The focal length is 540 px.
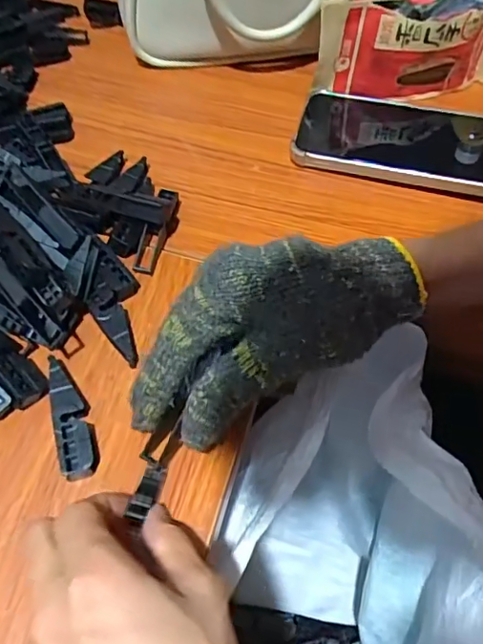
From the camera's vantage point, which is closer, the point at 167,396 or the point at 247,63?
the point at 167,396

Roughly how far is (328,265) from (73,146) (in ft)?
0.80

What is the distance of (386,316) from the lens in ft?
0.84

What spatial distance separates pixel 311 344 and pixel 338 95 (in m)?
0.27

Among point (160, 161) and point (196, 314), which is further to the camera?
point (160, 161)

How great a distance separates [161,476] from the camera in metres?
0.27

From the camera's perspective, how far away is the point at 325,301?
24.3 centimetres

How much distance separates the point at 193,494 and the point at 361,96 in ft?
1.08

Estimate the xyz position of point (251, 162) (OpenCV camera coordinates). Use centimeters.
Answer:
(0.8, -11.9, 40.0)

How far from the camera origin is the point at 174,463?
0.28 m

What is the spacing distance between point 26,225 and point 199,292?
5.28 inches

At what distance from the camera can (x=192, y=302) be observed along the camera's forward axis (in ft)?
0.83

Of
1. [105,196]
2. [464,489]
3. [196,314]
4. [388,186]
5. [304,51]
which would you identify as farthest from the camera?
[304,51]

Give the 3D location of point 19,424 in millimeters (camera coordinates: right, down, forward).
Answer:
(-115, 53, 286)

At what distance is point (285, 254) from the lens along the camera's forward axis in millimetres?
251

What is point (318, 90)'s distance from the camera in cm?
42.6

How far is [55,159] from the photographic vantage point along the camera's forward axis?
36.5cm

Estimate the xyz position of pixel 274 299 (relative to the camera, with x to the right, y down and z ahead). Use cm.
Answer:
(1.5, -1.0, 24.3)

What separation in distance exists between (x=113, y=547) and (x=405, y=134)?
1.342 feet

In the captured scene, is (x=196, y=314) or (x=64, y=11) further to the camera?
(x=64, y=11)

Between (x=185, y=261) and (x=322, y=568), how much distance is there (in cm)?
31.4

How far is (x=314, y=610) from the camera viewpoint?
0.49m

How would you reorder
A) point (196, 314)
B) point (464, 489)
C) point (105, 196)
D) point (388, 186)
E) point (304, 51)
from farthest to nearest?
point (304, 51) → point (388, 186) → point (105, 196) → point (464, 489) → point (196, 314)
